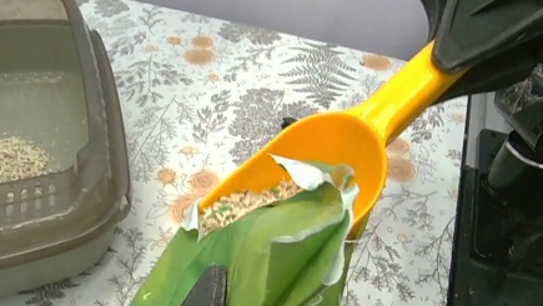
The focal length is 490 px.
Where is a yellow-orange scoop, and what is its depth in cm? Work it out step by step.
Position in the image: (351, 136)
Edge pixels: (312, 116), (377, 197)
Size in pixels = √((377 - 312)² + (197 - 116)²) = 104 px
Physical size ≈ 5.1 cm
Depth = focal length × physical size / size in pixels = 490 × 5.1 / 104 = 24.0 cm
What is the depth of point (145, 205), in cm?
46.6
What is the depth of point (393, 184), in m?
0.500
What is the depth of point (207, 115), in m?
0.564
